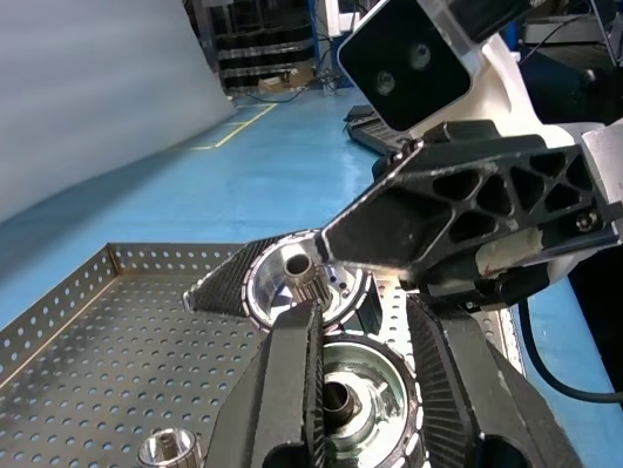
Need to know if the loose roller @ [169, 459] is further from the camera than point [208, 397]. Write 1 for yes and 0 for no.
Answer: 0
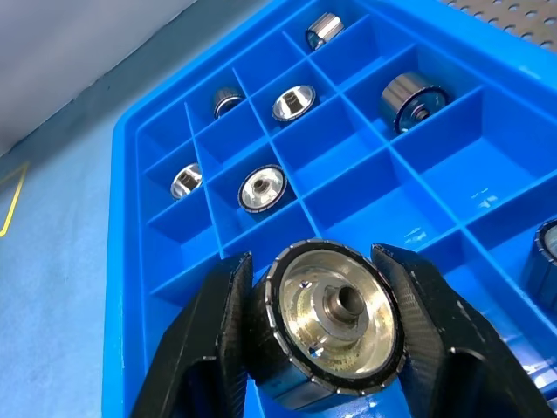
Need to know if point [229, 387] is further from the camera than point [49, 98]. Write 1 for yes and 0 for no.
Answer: 0
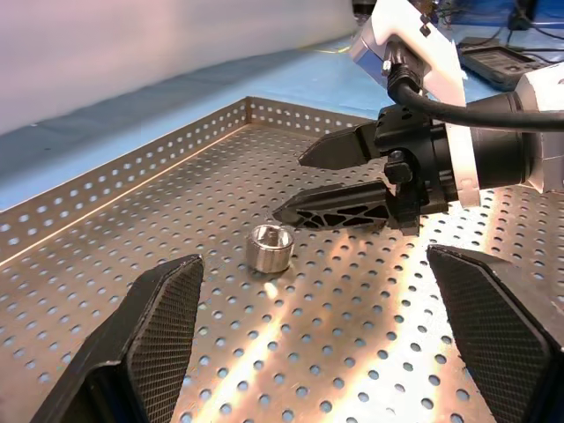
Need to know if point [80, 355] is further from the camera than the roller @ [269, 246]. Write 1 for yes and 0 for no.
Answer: 0
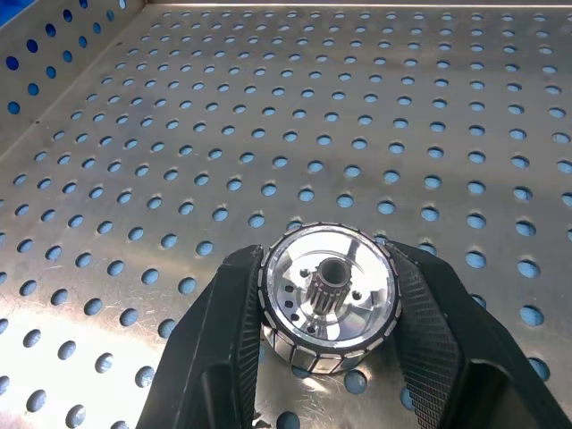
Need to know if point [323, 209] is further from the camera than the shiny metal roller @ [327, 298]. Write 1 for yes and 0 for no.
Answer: 1
